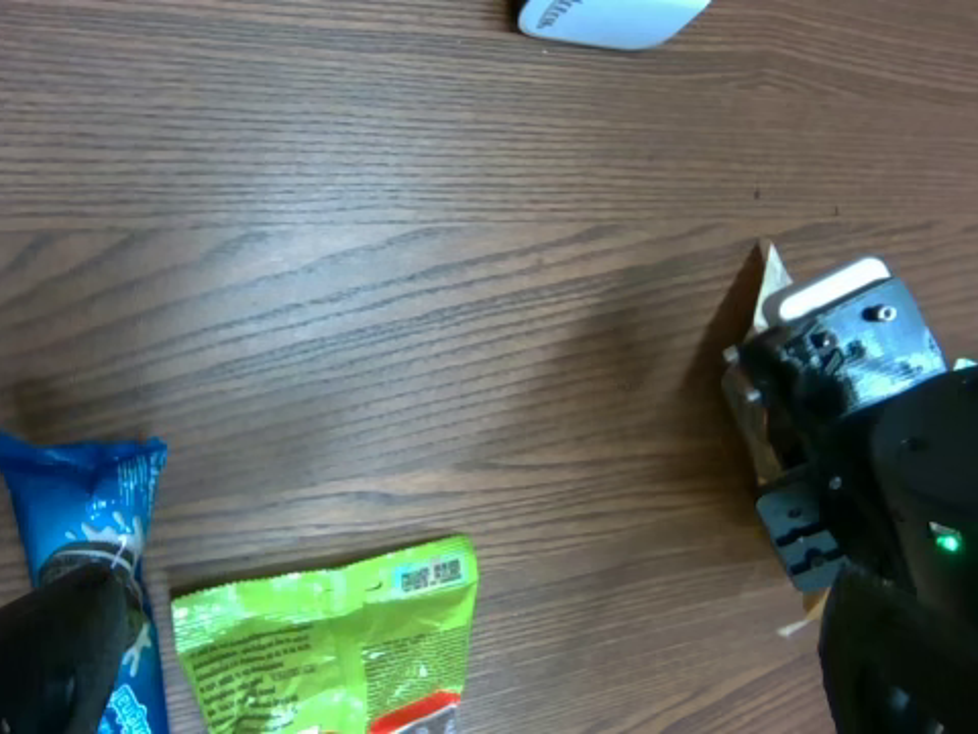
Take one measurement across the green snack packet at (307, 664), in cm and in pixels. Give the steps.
True size ≈ 13.3 cm
Opposite edges: (192, 689), (470, 631)
Apparent size = √((470 − 192)² + (689 − 631)²) = 284 px
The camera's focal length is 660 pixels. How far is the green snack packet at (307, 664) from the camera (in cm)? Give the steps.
Depth = focal length × true size ÷ apparent size = 660 × 13.3 ÷ 284 = 30.9 cm
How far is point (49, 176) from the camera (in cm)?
26.6
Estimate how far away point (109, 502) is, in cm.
25.1
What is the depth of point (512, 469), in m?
0.351
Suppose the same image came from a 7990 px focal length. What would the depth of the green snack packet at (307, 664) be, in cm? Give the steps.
Depth = focal length × true size ÷ apparent size = 7990 × 13.3 ÷ 284 = 374.2 cm
